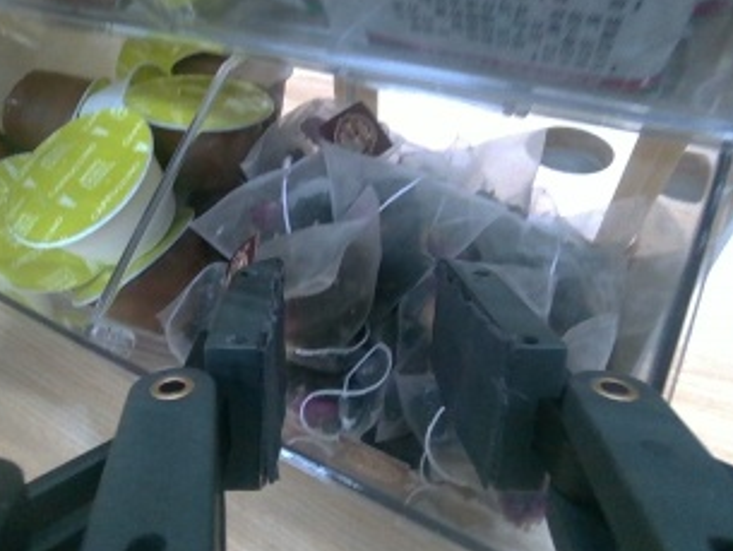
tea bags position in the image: x=349, y=261
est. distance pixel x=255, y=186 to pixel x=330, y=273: 1.9 in.
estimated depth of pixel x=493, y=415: 3.0 in.
